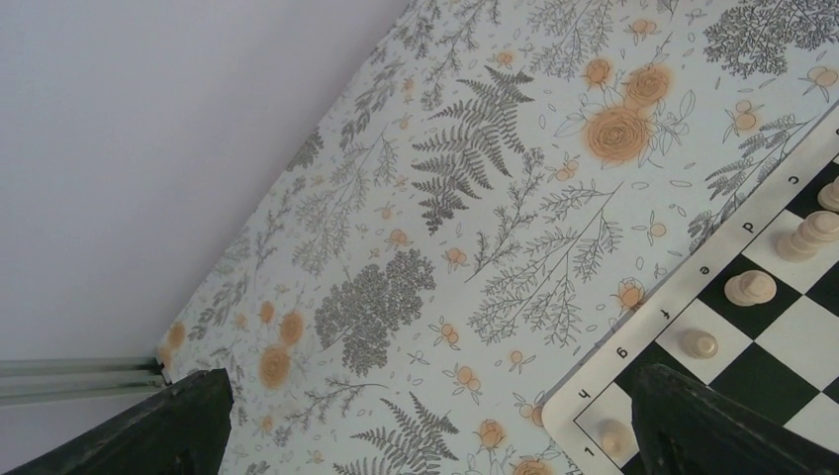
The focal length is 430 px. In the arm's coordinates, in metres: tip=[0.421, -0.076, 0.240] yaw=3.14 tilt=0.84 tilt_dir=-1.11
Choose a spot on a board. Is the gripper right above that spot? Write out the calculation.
Board: at (773, 365)
Spot straight below the gripper: (581, 372)
Gap right in the picture ≈ 0.105 m
Gap up in the picture ≈ 0.003 m
Picture right, in the arm's axes = (cos(yaw), sin(yaw)) = (cos(3.14), sin(3.14)) = (-1.000, 0.002)
Picture up, in the arm's axes = (-sin(yaw), cos(yaw)) = (-0.002, -1.000)
Move = gap right × picture right + gap up × picture up = 0.105 × (-1.000, 0.002) + 0.003 × (-0.002, -1.000) = (-0.105, -0.003) m
Target = tip + move = (0.421, -0.076) + (-0.105, -0.003) = (0.316, -0.079) m
Distance to move = √((-0.105)² + (-0.003)²) = 0.105 m
Lined up (within 0.02 m)? 0.105 ≥ 0.02, so no
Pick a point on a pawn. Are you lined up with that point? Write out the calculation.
Pawn: at (750, 287)
Spot straight below the gripper: (581, 372)
Gap right in the picture ≈ 0.094 m
Gap up in the picture ≈ 0.042 m
Picture right, in the arm's axes = (cos(yaw), sin(yaw)) = (cos(3.14), sin(3.14)) = (-1.000, 0.002)
Picture up, in the arm's axes = (-sin(yaw), cos(yaw)) = (-0.002, -1.000)
Move = gap right × picture right + gap up × picture up = 0.094 × (-1.000, 0.002) + 0.042 × (-0.002, -1.000) = (-0.094, -0.042) m
Target = tip + move = (0.421, -0.076) + (-0.094, -0.042) = (0.327, -0.118) m
Distance to move = √((-0.094)² + (-0.042)²) = 0.103 m
Lined up (within 0.02 m)? 0.103 ≥ 0.02, so no
